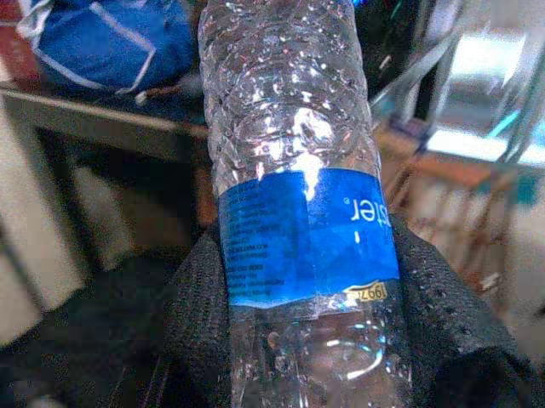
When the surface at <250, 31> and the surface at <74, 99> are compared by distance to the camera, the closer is the surface at <250, 31>.
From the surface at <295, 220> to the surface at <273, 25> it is 5.5 cm.
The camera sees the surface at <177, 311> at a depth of 6.4 cm.
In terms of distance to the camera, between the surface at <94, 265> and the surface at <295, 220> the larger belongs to the surface at <94, 265>.
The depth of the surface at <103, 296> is 81.3 cm.
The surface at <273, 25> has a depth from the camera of 9.0 cm.
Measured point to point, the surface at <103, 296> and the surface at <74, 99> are 46.2 cm apart.
